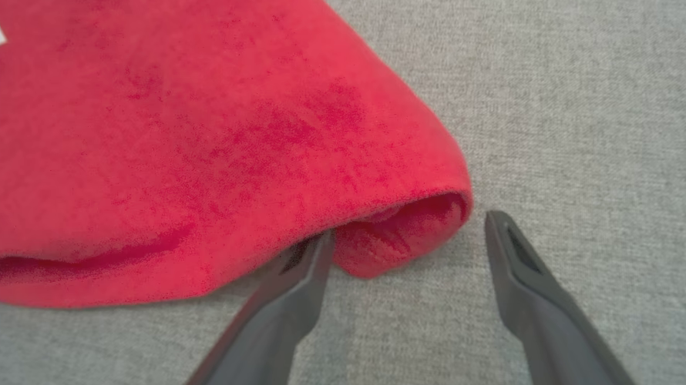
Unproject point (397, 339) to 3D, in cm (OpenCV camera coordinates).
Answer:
(1.5, 4.2, 10.6)

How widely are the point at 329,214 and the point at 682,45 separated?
0.149 meters

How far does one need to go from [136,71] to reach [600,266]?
0.488 feet

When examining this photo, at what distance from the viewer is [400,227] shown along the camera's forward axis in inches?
4.01

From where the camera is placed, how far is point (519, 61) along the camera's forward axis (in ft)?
0.448

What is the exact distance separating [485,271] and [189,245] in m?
0.089

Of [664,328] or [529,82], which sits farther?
[529,82]

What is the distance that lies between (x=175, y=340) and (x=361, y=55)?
3.96 inches

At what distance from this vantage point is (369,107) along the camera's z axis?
0.307 ft

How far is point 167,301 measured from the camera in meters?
0.127

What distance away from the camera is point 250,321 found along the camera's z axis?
2.88 inches

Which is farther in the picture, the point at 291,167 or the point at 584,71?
the point at 584,71

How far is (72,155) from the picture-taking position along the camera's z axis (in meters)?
0.126

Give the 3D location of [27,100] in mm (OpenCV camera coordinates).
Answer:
(-98, -29, 128)

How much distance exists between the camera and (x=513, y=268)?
0.080 m

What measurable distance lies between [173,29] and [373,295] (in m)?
0.096

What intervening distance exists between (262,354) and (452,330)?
0.057 meters

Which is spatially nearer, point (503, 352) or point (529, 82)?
point (503, 352)

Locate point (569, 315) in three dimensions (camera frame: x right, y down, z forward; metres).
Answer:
(0.043, 0.024, 0.067)

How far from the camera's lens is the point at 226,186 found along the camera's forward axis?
0.112 meters

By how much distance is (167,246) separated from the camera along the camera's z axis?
0.123m
